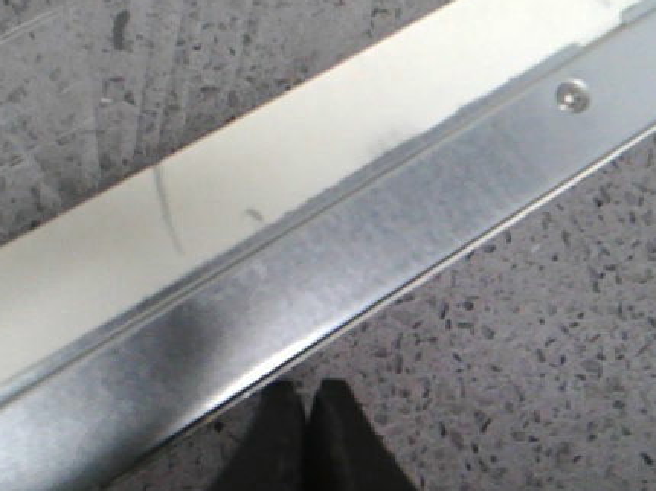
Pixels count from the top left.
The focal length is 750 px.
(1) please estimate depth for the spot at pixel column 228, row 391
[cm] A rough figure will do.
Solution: 12 centimeters
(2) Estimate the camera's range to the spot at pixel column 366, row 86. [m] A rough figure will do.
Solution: 0.13 meters
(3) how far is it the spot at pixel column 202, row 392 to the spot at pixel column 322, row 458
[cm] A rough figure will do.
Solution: 3 centimeters
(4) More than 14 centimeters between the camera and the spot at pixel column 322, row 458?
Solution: Nope
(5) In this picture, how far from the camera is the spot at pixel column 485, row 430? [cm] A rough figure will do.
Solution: 15 centimeters
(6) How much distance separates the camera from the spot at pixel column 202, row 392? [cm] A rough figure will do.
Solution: 11 centimeters
